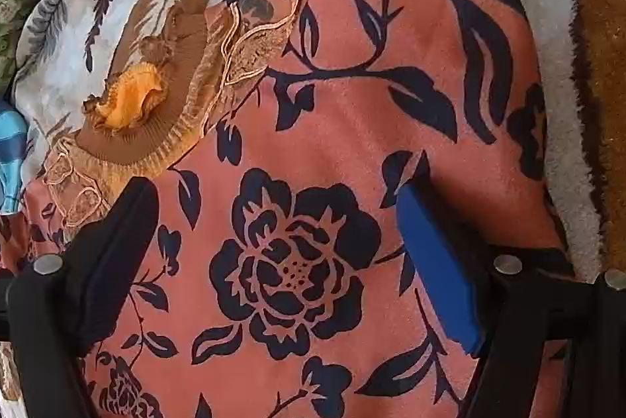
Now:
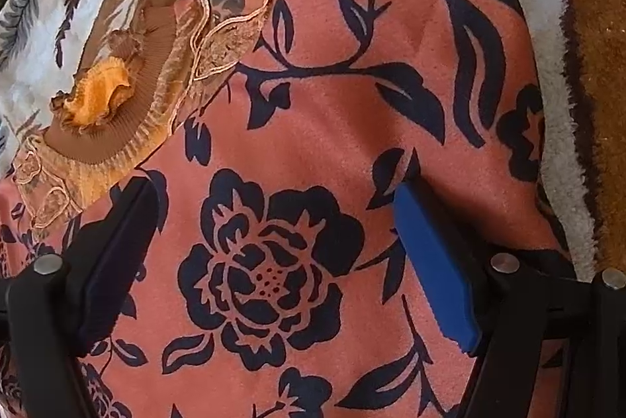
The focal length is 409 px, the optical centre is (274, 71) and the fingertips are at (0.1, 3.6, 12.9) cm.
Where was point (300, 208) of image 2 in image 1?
[324, 204]
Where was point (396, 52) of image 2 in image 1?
[407, 56]
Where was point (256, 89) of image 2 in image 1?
[283, 92]
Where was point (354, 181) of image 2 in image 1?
[370, 179]
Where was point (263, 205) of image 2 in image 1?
[290, 201]
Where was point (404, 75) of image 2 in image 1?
[414, 78]
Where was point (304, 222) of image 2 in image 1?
[327, 217]
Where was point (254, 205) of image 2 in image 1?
[282, 202]
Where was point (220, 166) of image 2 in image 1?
[250, 166]
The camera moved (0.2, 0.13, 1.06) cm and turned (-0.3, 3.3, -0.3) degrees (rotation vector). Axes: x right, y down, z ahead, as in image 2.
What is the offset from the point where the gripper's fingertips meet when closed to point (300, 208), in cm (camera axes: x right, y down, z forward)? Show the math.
Same point in image 1: (324, 204)
Lens distortion: small
Corrected for the turn = (324, 204) rotated by (0.3, -3.3, 0.3) degrees = (299, 201)
Shift in y = 201 - 208 = -7 px, too small to triangulate
Estimated depth ~ 12.9 cm
Right of the camera ~ 0.9 cm
Down from the camera ~ 4.5 cm
Offset = (right, down, depth) - fingertips = (0.9, 4.5, 12.9) - (0.1, 3.6, 12.9) = (0.8, 0.9, 0.0) cm
Between the fingers? yes
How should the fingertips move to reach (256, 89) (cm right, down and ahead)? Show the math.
Same point in image 1: (283, 92)
Lens distortion: small
Corrected for the turn = (283, 92) rotated by (0.3, -3.3, 0.3) degrees = (259, 90)
Shift in x = 259 - 256 = 3 px, too small to triangulate
Estimated depth ~ 14.6 cm
Right of the camera = (x - centre x) * depth / focal length = (256 - 274) * 14.6 / 409 = -0.6 cm
Down from the camera = (y - centre y) * depth / focal length = (89 - 71) * 14.6 / 409 = 0.6 cm
Offset = (right, down, depth) - fingertips = (-0.6, 0.6, 14.6) - (0.1, 3.6, 12.9) = (-0.7, -3.0, 1.7) cm
Between the fingers? no
